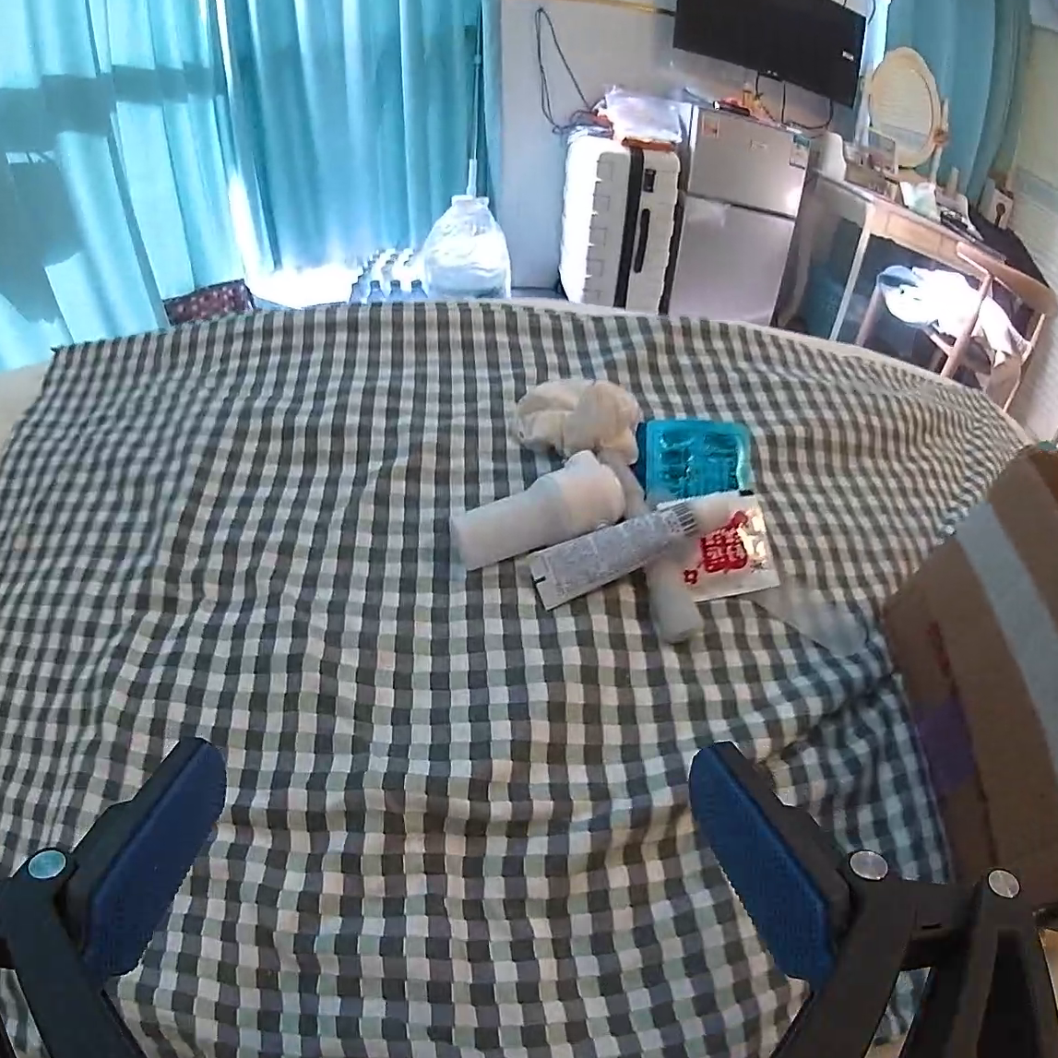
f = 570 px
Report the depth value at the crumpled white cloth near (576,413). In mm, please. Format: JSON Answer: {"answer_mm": 333}
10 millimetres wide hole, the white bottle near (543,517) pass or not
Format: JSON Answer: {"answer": false}
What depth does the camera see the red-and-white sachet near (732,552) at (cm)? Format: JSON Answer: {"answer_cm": 30.4}
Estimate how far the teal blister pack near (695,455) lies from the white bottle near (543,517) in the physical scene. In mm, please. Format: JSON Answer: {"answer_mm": 113}
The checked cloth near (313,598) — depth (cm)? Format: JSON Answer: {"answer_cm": 31.0}
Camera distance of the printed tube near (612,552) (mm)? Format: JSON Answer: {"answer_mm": 296}
